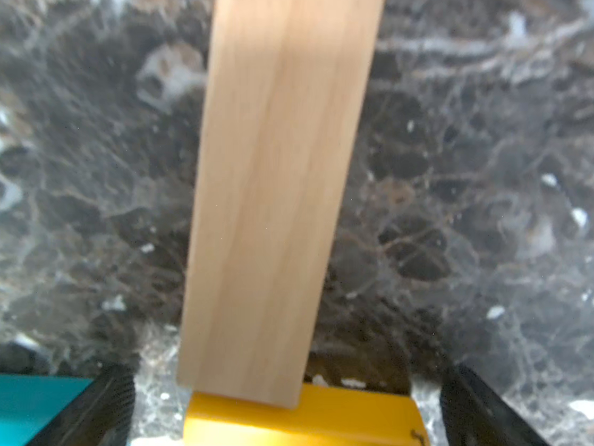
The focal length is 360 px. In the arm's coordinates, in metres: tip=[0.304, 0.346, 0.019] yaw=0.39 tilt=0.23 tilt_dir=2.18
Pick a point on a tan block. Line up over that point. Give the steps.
Tan block: pixel (277, 156)
Going straight down, the gripper lands at: (287, 380)
Gap right in the picture ≈ -0.002 m
Gap up in the picture ≈ 0.059 m
Picture right, in the arm's axes = (cos(yaw), sin(yaw)) = (cos(0.39), sin(0.39)) = (0.925, 0.380)
Picture up, in the arm's axes = (-sin(yaw), cos(yaw)) = (-0.380, 0.925)
Move = gap right × picture right + gap up × picture up = -0.002 × (0.925, 0.380) + 0.059 × (-0.380, 0.925) = (-0.024, 0.054) m
New position = tip + move = (0.304, 0.346) + (-0.024, 0.054) = (0.280, 0.400) m
Length of the move = √((-0.024)² + 0.054²) = 0.059 m
Lined up to begin with (within 0.02 m)? 0.059 ≥ 0.02, so no
